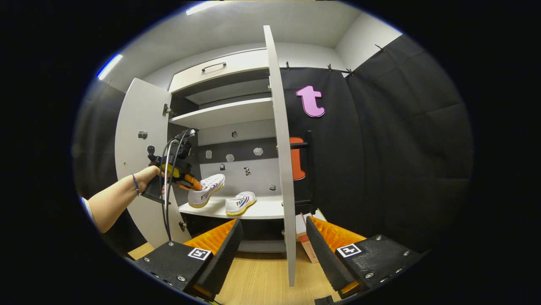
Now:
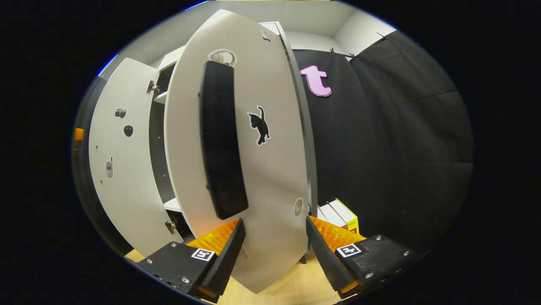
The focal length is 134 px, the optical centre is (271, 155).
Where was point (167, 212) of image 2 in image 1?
[181, 214]
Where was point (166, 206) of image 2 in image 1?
[180, 209]
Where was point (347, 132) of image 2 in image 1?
[336, 150]
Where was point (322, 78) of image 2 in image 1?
[316, 98]
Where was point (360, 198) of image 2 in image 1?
[347, 209]
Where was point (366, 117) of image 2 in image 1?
[356, 135]
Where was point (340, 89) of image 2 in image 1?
[333, 109]
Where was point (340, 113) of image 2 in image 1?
[331, 133]
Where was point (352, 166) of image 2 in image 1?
[340, 181]
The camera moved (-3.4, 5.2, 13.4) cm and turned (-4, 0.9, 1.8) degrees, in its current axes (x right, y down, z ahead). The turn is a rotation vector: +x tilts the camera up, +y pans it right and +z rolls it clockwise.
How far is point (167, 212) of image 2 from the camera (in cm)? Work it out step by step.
Same point in image 1: (181, 214)
Lens distortion: too large to triangulate
Estimated depth ≈ 36.2 cm
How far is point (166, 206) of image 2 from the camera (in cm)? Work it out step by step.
Same point in image 1: (180, 209)
Lens distortion: too large to triangulate
Estimated depth ≈ 35.4 cm
